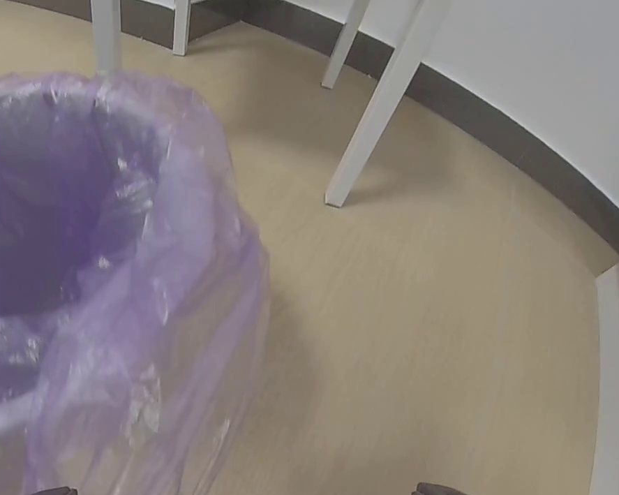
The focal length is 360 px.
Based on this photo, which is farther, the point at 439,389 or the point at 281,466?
the point at 439,389

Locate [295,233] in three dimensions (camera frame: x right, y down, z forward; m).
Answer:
(-0.019, -0.020, 0.507)

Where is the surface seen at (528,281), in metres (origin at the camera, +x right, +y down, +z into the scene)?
(0.406, 0.050, 0.631)

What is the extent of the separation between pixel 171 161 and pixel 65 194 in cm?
12.1

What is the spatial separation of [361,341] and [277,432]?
15.6 centimetres

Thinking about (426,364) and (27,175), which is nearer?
(27,175)

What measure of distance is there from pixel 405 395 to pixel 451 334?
0.129 metres

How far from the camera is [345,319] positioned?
1.473 ft

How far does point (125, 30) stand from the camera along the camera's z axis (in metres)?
0.728

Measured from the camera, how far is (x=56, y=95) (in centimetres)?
20.0

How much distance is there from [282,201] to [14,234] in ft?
1.196

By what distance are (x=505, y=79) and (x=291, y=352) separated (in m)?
0.787

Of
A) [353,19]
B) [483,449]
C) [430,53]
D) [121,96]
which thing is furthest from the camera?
[430,53]

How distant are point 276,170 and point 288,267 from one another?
181 mm

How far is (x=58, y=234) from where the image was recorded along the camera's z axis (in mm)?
250

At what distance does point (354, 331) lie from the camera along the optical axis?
0.442m

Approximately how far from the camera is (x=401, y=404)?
1.328ft

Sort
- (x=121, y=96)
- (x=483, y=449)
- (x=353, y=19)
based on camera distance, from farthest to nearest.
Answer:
(x=353, y=19) → (x=483, y=449) → (x=121, y=96)

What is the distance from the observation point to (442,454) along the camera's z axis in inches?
15.12

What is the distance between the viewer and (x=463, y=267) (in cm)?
58.5

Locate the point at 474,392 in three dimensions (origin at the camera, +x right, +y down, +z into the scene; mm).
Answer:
(229, 185, 450)

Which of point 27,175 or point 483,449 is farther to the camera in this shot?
point 483,449

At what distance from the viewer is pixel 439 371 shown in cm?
45.0
